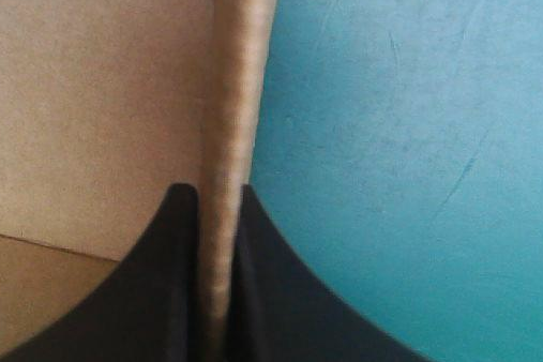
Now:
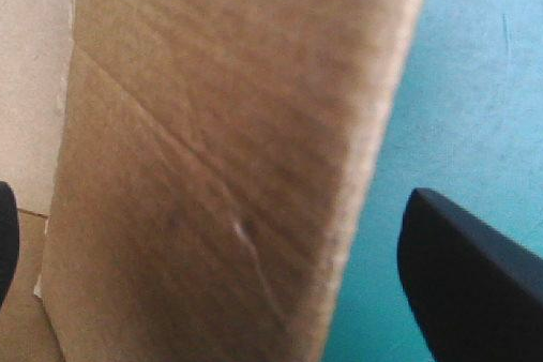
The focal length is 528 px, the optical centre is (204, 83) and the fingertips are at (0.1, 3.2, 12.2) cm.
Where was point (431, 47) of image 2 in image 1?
[336, 62]
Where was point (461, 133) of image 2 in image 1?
[369, 131]
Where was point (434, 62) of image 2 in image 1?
[340, 74]
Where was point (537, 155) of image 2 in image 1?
[432, 145]
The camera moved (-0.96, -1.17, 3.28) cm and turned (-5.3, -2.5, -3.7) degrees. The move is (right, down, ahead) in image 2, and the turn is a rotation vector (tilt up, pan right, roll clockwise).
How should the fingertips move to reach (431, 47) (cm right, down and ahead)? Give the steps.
In image 1: (336, 62)
Lens distortion: small
Corrected for the turn = (336, 62) rotated by (5.3, 2.5, 3.7) degrees = (365, 22)
Parallax in x = 365 - 431 = -66 px
Pixels from centre = 365 - 204 = 161 px
Depth = (focal length * move right - pixels from centre * move ahead) / parallax = (528 * (-0.96) - 161 * 3.28) / (-66) = (-506.88 - 528.08) / (-66) = -1034.96 / (-66) = 15.7 cm
Right of the camera = (x - centre x) * depth / focal length = (431 - 204) * 15.7 / 528 = 6.7 cm
Down from the camera = (y - centre y) * depth / focal length = (47 - 83) * 15.7 / 528 = -1.1 cm
From the fingertips = (right, down, depth) - fingertips = (6.7, -1.1, 15.7) - (0.1, 3.2, 12.2) = (6.6, -4.3, 3.5) cm
If I closed now, would that point be between the fingertips? no
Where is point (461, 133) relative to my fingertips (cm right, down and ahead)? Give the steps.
In image 1: (369, 131)
Lens distortion: small
Corrected for the turn = (369, 131) rotated by (5.3, 2.5, 3.7) degrees = (392, 94)
Parallax in x = 392 - 461 = -69 px
Pixels from centre = 392 - 204 = 188 px
Depth = (focal length * move right - pixels from centre * move ahead) / parallax = (528 * (-0.96) - 188 * 3.28) / (-69) = (-506.88 - 616.64) / (-69) = -1123.52 / (-69) = 16.3 cm
Right of the camera = (x - centre x) * depth / focal length = (461 - 204) * 16.3 / 528 = 7.9 cm
Down from the camera = (y - centre y) * depth / focal length = (133 - 83) * 16.3 / 528 = 1.5 cm
From the fingertips = (right, down, depth) - fingertips = (7.9, 1.5, 16.3) - (0.1, 3.2, 12.2) = (7.8, -1.7, 4.1) cm
If I closed now, would that point be between the fingertips? no
